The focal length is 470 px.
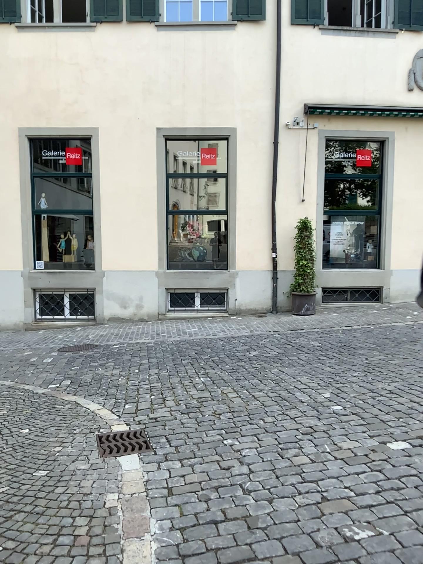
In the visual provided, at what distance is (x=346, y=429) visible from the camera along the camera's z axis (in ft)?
12.0

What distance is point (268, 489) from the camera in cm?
281

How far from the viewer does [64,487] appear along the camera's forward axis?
2.97m

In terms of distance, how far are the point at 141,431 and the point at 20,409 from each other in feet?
4.71

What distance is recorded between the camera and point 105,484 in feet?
9.82

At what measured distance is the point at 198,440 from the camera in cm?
365

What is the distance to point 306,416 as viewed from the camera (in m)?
4.01

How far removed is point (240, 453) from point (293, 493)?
674mm

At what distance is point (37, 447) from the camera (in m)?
3.62

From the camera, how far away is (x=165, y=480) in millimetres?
3008

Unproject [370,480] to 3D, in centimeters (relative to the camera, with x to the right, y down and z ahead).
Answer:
(95, 120, 282)

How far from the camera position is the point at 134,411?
4.42m

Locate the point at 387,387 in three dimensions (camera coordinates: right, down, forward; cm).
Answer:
(172, 105, 459)

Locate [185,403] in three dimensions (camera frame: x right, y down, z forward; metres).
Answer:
(-0.27, 1.21, 4.62)
